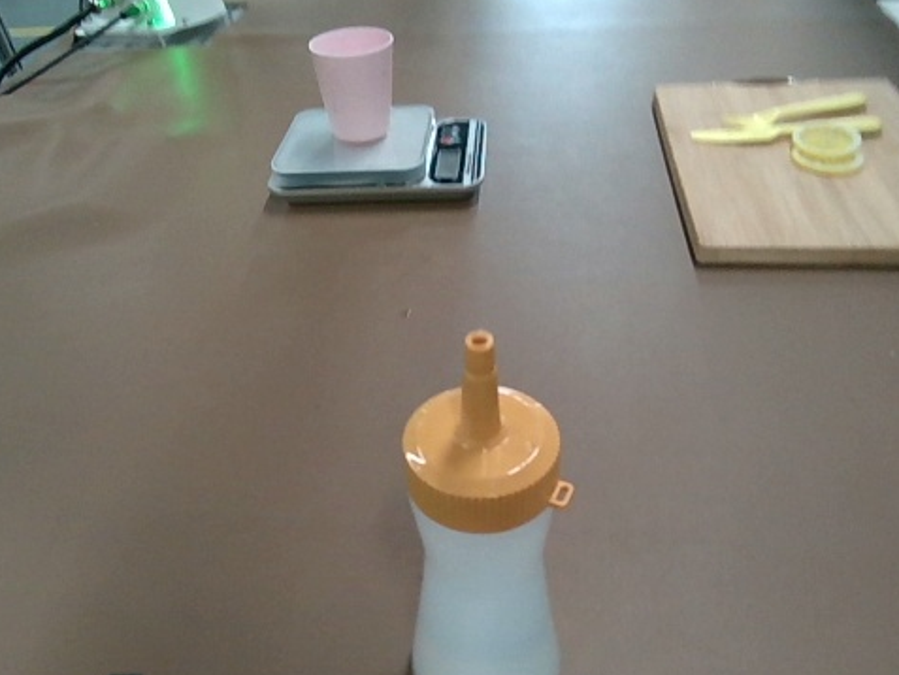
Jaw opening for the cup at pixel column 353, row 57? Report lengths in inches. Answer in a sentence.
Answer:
From the image, the width of the cup at pixel column 353, row 57 is estimated at 2.5in.
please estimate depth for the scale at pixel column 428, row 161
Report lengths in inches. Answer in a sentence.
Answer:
Measured from the camera, the scale at pixel column 428, row 161 is 27.0in away.
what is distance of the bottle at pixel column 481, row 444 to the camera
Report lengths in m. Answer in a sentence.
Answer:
The bottle at pixel column 481, row 444 lies at roughly 0.240m from the camera.
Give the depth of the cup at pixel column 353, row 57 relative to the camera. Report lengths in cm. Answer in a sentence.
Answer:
Relative to the camera, the cup at pixel column 353, row 57 sits at a depth of 62.1cm.
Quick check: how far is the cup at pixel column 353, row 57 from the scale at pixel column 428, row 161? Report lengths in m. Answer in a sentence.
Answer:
The scale at pixel column 428, row 161 lies at a distance from the cup at pixel column 353, row 57 of about 0.114m.
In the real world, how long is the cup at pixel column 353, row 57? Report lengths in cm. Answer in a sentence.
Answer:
Based on the photo, the length of the cup at pixel column 353, row 57 is estimated at 10.1cm.
